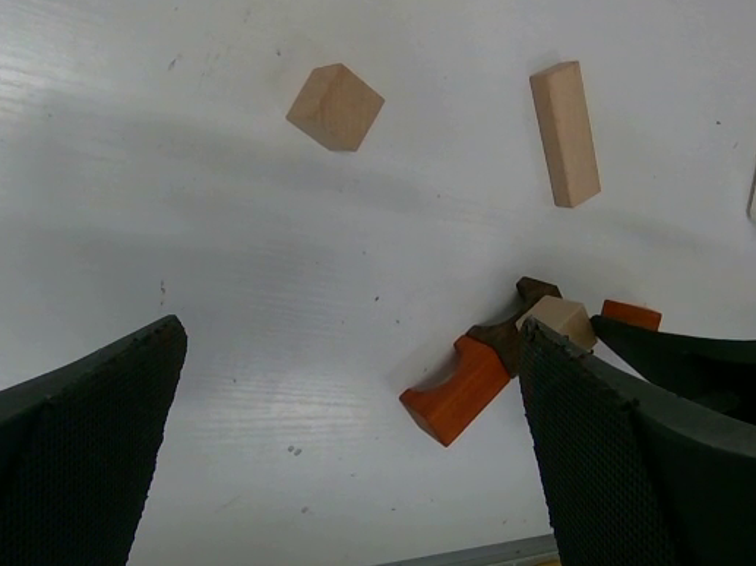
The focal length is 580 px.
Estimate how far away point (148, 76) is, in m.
0.25
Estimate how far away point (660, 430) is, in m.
0.08
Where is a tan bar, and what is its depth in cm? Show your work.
Location: (565, 133)
Edge pixels: (553, 65), (579, 203)
Apparent span = sqrt((579 - 553)^2 + (203 - 65)^2) = 140 px
True span ≈ 9.0 cm
Depth = focal length * true span / apparent span = 580 * 9.0 / 140 = 37.3 cm
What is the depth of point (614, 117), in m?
0.40
